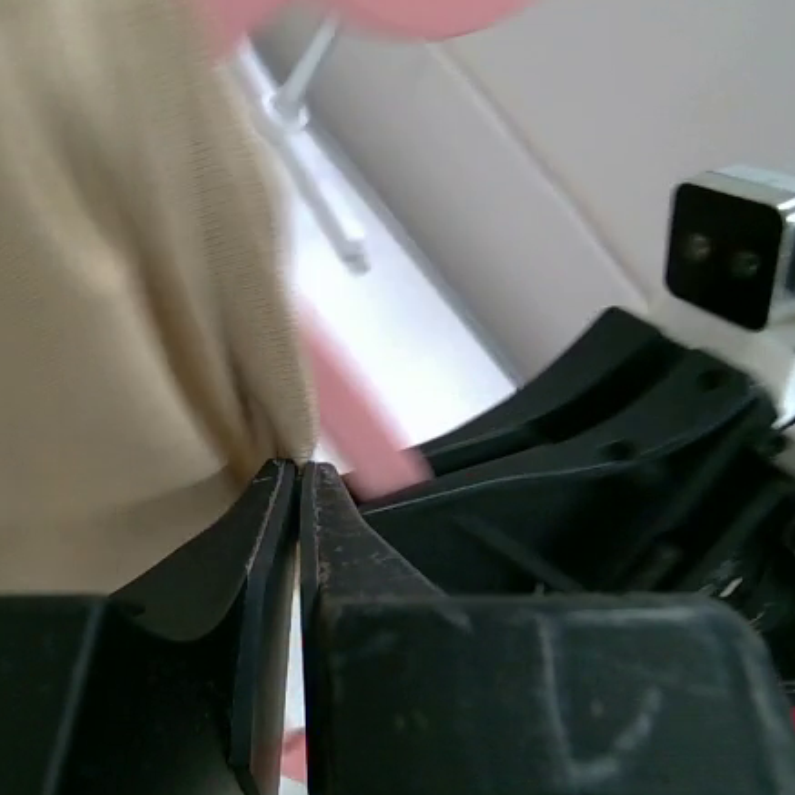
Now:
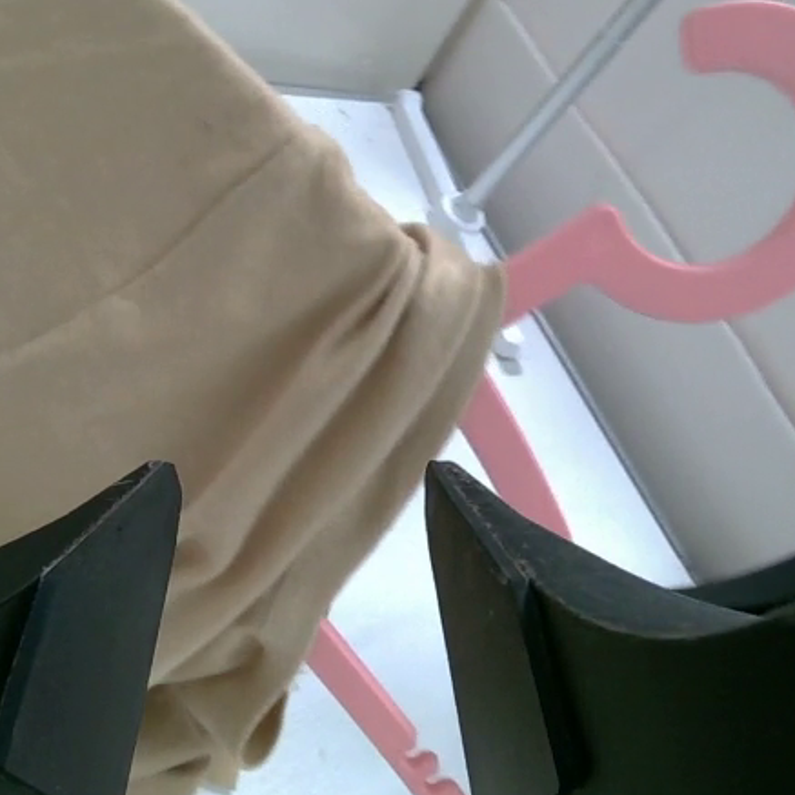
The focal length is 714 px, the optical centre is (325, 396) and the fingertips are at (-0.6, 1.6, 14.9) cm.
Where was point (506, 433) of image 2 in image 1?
[326, 361]
